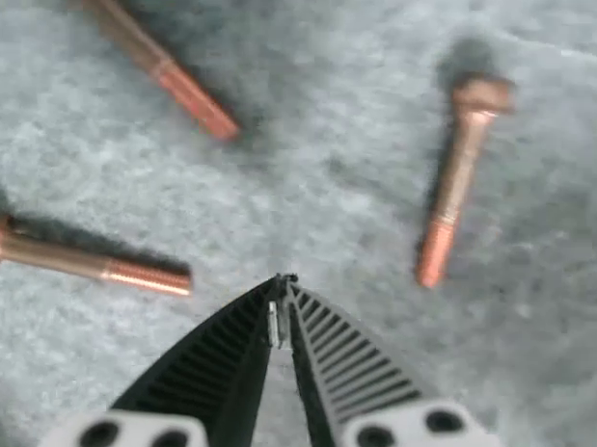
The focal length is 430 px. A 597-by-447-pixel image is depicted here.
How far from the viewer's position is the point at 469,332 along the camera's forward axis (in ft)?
0.564

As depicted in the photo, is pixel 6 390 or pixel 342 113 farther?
pixel 6 390

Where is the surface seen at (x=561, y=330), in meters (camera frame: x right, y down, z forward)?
(0.105, 0.043, 0.173)

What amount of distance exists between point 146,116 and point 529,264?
0.474 feet

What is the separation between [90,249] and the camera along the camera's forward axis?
15.3 cm

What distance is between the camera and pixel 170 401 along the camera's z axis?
85 mm

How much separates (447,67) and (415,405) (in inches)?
4.02

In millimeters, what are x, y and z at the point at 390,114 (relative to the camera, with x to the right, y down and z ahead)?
(29, -35, 140)

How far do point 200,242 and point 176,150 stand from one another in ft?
0.108

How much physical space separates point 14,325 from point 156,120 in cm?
9.7

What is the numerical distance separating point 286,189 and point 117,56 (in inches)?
2.56

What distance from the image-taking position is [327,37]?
0.429 feet

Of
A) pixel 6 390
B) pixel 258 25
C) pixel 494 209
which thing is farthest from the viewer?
pixel 6 390

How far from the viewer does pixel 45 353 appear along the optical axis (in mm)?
168

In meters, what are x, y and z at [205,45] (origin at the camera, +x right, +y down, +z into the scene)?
(-0.027, -0.053, 0.130)

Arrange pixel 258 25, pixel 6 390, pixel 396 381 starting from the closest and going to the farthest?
1. pixel 396 381
2. pixel 258 25
3. pixel 6 390

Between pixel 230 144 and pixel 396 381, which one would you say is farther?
pixel 230 144

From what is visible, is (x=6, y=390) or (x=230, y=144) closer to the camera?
(x=230, y=144)

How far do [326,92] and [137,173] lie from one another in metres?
0.067

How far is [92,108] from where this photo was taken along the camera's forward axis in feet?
0.444

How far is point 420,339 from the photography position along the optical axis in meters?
0.172

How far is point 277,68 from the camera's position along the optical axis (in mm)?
133

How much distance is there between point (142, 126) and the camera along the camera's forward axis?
138 mm
